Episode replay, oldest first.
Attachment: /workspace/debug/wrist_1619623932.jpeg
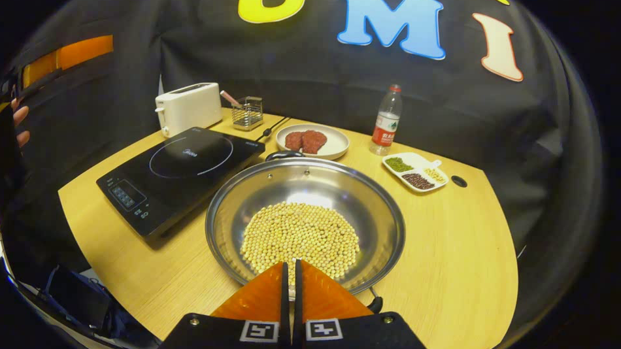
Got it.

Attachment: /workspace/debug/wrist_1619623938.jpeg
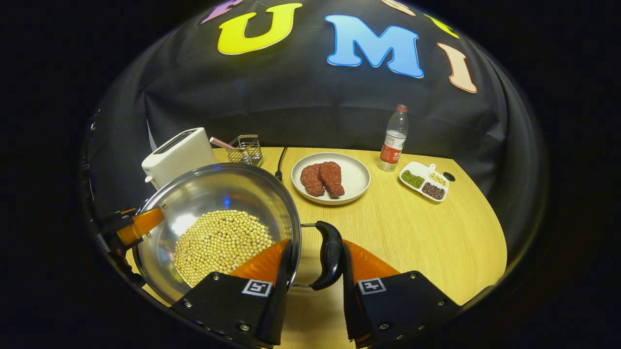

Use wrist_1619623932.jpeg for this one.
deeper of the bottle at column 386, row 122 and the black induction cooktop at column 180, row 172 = The bottle
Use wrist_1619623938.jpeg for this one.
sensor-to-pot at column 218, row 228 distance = 193mm
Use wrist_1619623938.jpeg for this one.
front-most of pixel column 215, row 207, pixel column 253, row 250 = Pixel column 253, row 250
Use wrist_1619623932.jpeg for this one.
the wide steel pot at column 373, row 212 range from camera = 320mm
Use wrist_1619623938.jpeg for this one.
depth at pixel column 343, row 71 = 380mm
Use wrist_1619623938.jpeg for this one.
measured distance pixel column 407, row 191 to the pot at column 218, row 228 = 439mm
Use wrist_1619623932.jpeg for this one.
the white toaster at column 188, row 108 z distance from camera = 520mm
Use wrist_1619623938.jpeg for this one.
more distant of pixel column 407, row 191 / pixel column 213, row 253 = Pixel column 407, row 191
